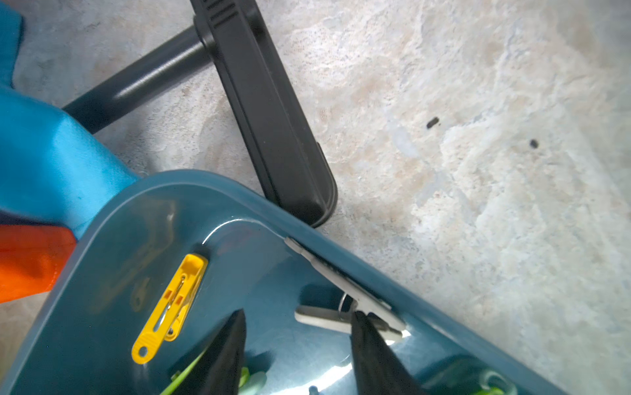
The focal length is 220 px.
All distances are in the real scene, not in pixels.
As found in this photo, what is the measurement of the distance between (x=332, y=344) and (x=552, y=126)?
0.596 feet

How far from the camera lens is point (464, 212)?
0.133m

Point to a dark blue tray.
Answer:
(239,192)

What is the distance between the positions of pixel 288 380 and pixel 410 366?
0.238 ft

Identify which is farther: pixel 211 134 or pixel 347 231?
pixel 211 134

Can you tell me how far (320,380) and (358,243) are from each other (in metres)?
0.080

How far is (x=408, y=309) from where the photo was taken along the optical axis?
0.071 m

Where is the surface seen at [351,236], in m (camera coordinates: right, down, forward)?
(0.031, 0.023, 0.140)

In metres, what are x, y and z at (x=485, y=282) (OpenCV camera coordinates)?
(0.106, 0.046, 0.127)

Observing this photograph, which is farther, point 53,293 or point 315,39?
point 315,39

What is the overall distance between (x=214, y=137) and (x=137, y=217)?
78 millimetres

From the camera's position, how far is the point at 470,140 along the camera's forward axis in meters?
0.138

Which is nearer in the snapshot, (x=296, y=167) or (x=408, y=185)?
(x=296, y=167)

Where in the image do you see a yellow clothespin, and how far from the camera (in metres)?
(168, 308), 0.131 metres

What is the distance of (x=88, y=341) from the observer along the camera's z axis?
0.114 m

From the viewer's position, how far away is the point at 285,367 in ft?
0.451

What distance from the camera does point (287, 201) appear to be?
10.5 centimetres

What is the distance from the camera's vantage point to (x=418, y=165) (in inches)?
5.51

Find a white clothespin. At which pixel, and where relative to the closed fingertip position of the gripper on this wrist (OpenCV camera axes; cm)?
[324, 319], offset (1.2, 1.2, 2.7)

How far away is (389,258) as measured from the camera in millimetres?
136
